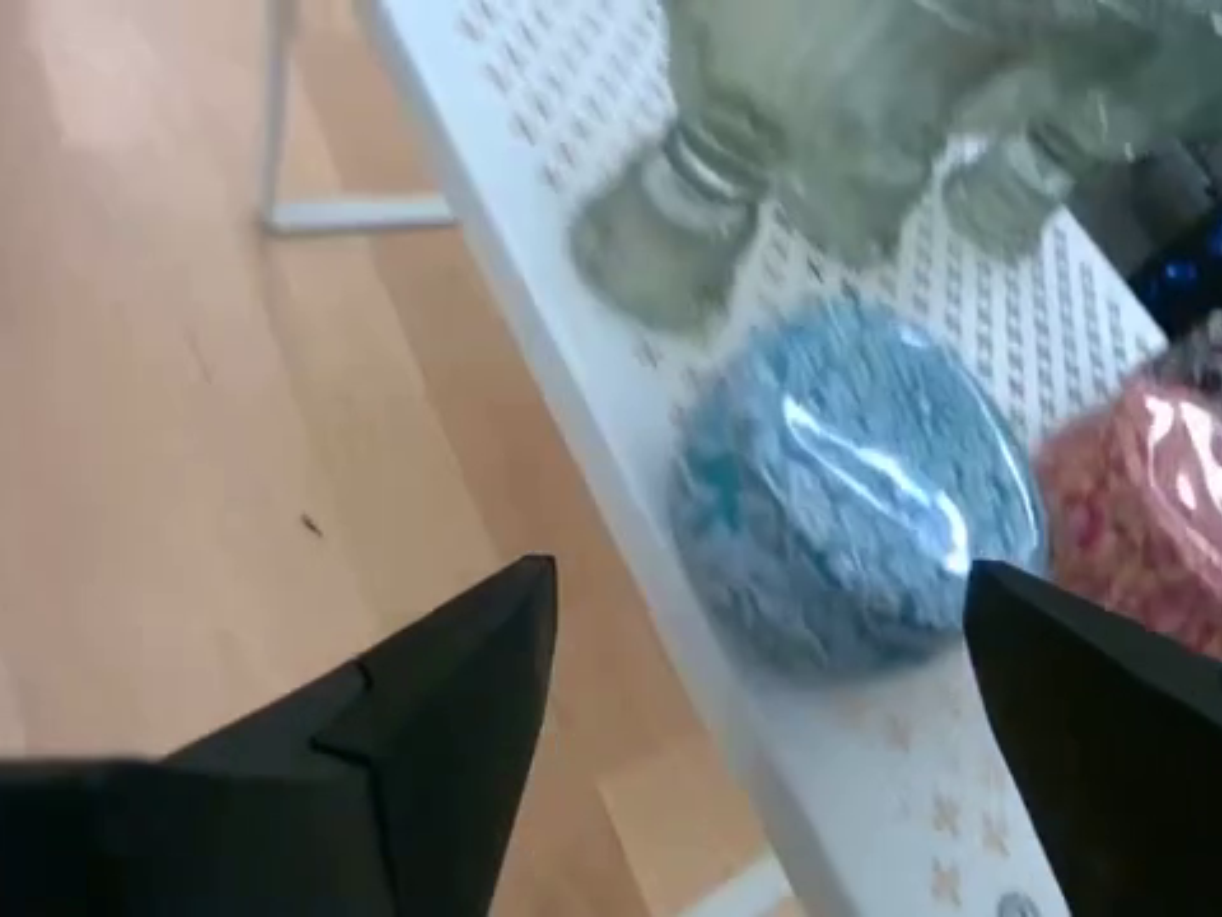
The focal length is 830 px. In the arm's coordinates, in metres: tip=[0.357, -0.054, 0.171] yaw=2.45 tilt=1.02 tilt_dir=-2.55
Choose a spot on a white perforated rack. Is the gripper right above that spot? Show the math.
White perforated rack: pixel (869, 767)
Spot straight below the gripper: (465, 834)
Offset right in the picture ≈ 0.040 m
Offset up in the picture ≈ -0.009 m, after correcting for the viewing angle (in raw pixels, the point is above the landing spot)
Picture right, in the arm's axes = (cos(yaw), sin(yaw)) = (cos(2.45), sin(2.45)) = (-0.770, 0.638)
Picture up, in the arm's axes = (-sin(yaw), cos(yaw)) = (-0.638, -0.770)
Move = offset right · picture right + offset up · picture up = 0.040 · (-0.770, 0.638) + (-0.009) · (-0.638, -0.770) = (-0.025, 0.032) m
Target = tip + move = (0.357, -0.054) + (-0.025, 0.032) = (0.332, -0.022) m
Distance to move = √((-0.025)² + 0.032²) = 0.041 m
Lined up (within 0.02 m)? 0.041 ≥ 0.02, so no
